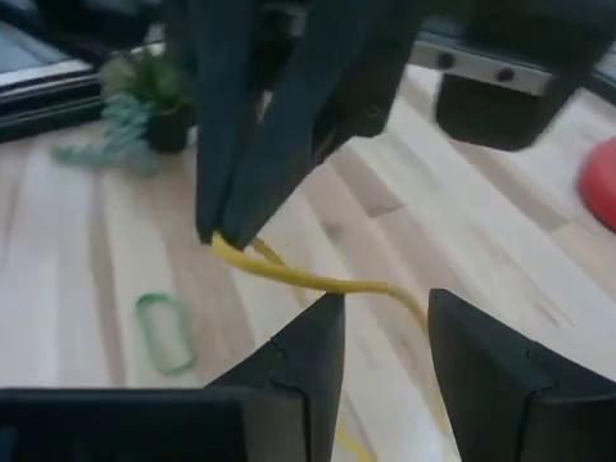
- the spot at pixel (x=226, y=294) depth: 33.9cm
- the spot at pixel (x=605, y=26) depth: 11.1cm
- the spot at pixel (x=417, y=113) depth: 48.9cm
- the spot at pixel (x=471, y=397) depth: 7.6cm
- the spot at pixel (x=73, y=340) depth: 32.2cm
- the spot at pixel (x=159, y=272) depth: 35.9cm
